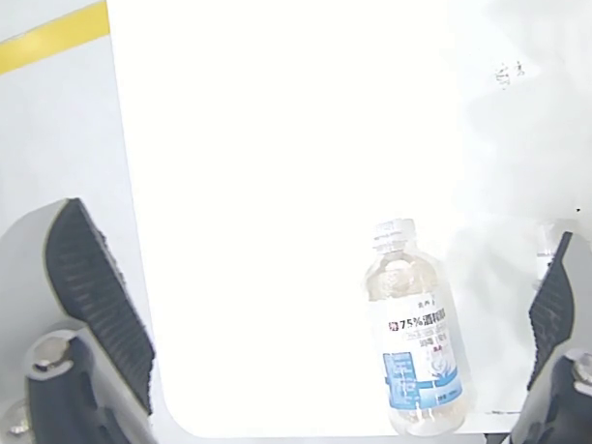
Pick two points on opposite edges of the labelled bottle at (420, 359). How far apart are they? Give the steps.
Real span ≈ 17.8 cm
Edge pixels: (389, 221), (438, 435)
Span in pixels = √((438 − 389)² + (435 − 221)²) = 220 px
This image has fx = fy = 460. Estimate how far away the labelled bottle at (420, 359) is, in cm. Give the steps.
Depth = focal length × real span ÷ span in pixels = 460 × 17.8 ÷ 220 = 37.2 cm
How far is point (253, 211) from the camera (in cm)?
47.8
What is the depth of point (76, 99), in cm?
132.7
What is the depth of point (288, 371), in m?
0.47
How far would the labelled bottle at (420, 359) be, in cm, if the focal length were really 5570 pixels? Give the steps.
Depth = focal length × real span ÷ span in pixels = 5570 × 17.8 ÷ 220 = 450.7 cm
